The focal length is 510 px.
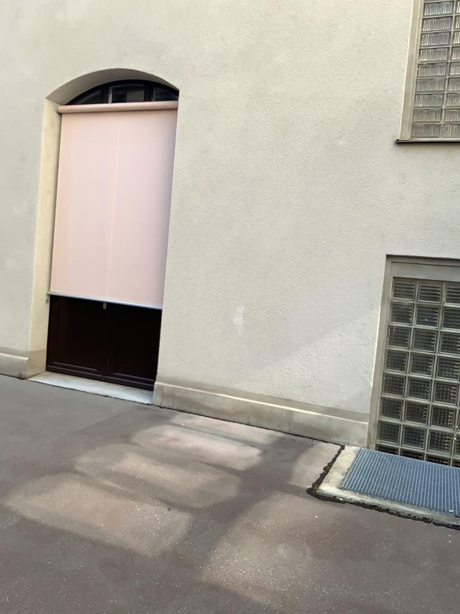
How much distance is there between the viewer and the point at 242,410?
486 cm

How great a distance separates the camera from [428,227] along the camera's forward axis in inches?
167

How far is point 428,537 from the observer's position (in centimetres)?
293

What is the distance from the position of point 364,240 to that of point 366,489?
2.05m

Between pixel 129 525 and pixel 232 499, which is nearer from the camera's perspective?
pixel 129 525

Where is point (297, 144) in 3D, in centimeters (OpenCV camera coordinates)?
(59, -145, 462)

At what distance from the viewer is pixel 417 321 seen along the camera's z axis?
14.3ft

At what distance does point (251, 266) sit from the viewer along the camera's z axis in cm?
482

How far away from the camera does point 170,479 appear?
3.42 metres

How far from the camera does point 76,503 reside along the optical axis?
9.82 ft

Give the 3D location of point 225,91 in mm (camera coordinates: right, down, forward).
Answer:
(-55, -2021, 4863)

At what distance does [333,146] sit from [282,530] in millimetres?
3165

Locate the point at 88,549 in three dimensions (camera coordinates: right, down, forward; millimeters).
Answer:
(-703, 1205, 2543)

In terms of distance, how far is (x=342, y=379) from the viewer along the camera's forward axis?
4516 mm

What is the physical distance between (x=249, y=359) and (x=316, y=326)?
0.72 m

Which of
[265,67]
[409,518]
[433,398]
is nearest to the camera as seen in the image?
[409,518]

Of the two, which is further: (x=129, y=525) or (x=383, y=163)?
(x=383, y=163)

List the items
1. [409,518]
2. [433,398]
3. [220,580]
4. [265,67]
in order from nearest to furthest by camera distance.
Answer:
1. [220,580]
2. [409,518]
3. [433,398]
4. [265,67]

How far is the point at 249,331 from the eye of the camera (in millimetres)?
4836

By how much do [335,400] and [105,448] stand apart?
2.00 meters

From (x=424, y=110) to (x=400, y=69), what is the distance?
401 millimetres

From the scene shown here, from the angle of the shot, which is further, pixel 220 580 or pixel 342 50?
pixel 342 50

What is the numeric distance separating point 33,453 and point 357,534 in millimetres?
2274
